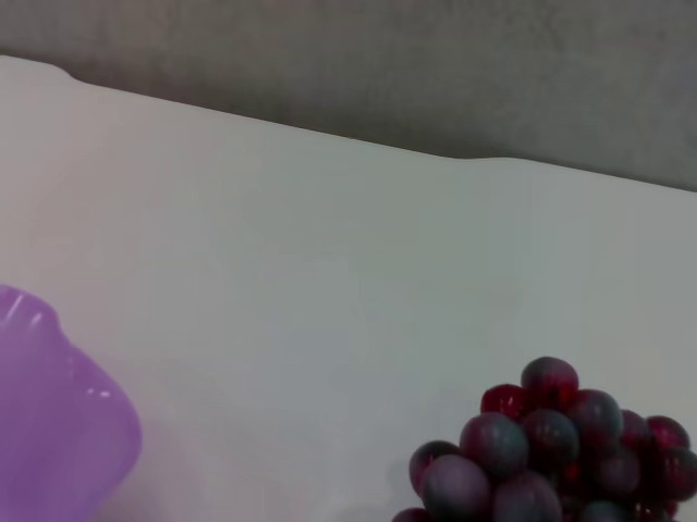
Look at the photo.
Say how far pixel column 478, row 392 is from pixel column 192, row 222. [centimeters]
~19.6 cm
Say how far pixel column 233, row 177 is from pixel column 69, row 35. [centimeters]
~24.3 cm
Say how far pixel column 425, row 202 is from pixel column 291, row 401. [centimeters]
~20.5 cm
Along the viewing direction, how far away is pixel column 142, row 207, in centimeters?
About 39.7 cm.
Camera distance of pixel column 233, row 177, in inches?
Depth: 17.4 in.
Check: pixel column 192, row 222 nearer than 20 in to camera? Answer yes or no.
yes
